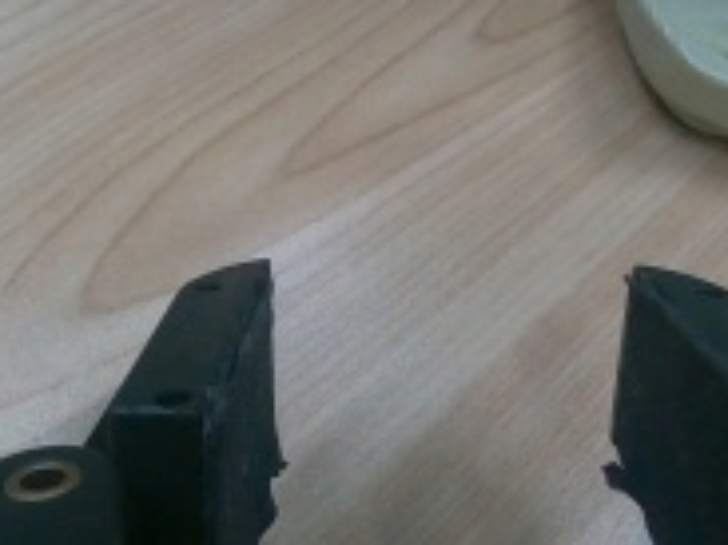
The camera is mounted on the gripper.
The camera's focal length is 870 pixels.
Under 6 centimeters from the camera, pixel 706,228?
no
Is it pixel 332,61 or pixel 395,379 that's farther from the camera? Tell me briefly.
Seen from the camera, of pixel 332,61 and pixel 395,379 the further one is pixel 332,61.
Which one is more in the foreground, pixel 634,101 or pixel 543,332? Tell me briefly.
In the comparison between pixel 634,101 and pixel 543,332, the closer to the camera is pixel 543,332.
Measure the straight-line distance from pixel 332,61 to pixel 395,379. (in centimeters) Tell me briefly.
The actual distance between pixel 332,61 and pixel 395,379 is close to 6.5 centimeters.
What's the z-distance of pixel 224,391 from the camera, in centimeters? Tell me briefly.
Looking through the camera, pixel 224,391 is about 7.5 centimeters away.
